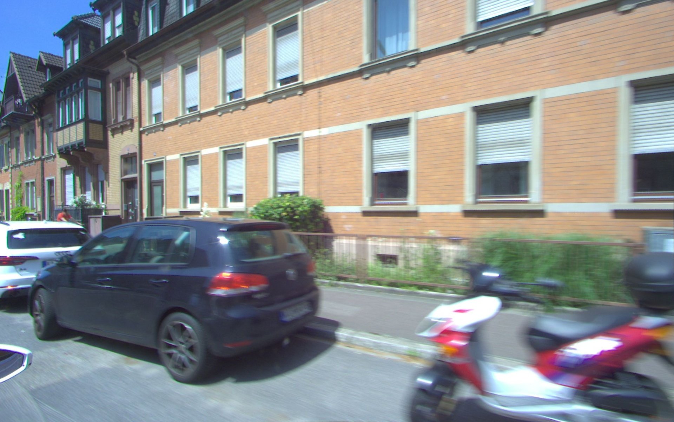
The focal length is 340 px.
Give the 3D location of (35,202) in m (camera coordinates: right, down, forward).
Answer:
(-19.85, -0.97, 22.65)

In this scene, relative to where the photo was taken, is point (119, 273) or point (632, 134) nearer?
point (119, 273)

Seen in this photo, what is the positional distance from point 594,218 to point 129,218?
17.0m

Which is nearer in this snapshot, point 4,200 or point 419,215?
point 419,215

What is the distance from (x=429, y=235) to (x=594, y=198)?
9.08ft

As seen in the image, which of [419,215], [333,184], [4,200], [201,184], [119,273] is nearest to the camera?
[119,273]

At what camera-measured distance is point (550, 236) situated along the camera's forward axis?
6.12 metres

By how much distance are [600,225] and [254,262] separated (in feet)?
18.8

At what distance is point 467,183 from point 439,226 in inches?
40.4

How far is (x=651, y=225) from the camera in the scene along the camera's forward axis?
5.41 meters

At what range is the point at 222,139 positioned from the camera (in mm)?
11504

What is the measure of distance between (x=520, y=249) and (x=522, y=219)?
1.50 m

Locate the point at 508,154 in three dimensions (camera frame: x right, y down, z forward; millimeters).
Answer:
(3312, -1167, 6671)

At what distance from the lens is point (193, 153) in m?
12.4

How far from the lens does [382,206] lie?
27.0 ft

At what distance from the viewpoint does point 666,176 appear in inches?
336

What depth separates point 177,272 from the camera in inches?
130

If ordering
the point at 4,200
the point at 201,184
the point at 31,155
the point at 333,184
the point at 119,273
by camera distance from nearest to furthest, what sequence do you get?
the point at 119,273
the point at 333,184
the point at 201,184
the point at 31,155
the point at 4,200

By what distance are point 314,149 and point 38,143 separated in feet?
73.7

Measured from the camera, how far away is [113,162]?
1612 centimetres

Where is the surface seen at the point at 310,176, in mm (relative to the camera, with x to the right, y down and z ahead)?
(-738, -1080, 9396)

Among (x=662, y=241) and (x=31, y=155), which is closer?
(x=662, y=241)

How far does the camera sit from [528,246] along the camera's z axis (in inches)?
204
